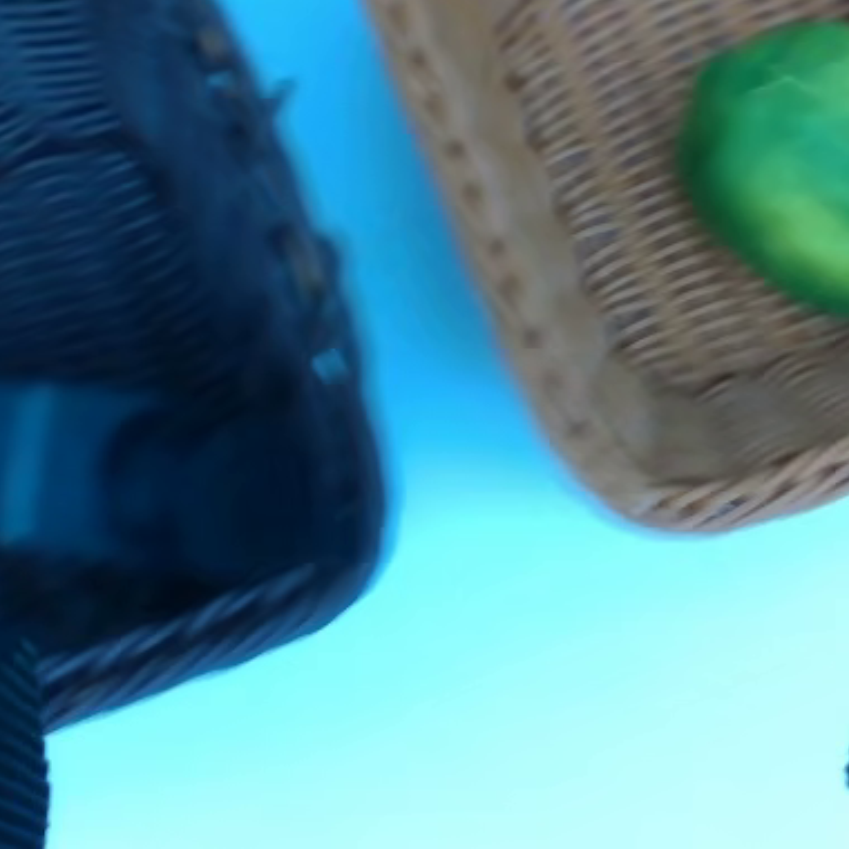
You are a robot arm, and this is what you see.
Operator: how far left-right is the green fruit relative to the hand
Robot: 9.5 cm to the right
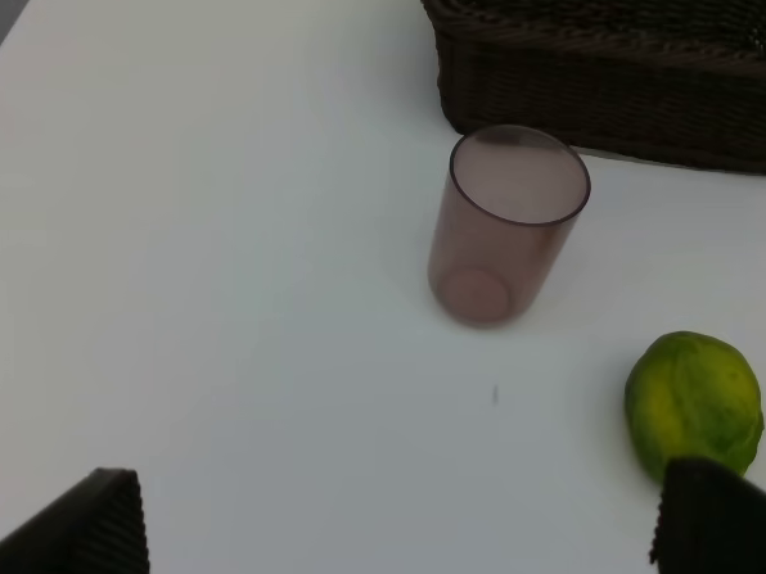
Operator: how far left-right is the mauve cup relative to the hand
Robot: 6.8 cm to the right
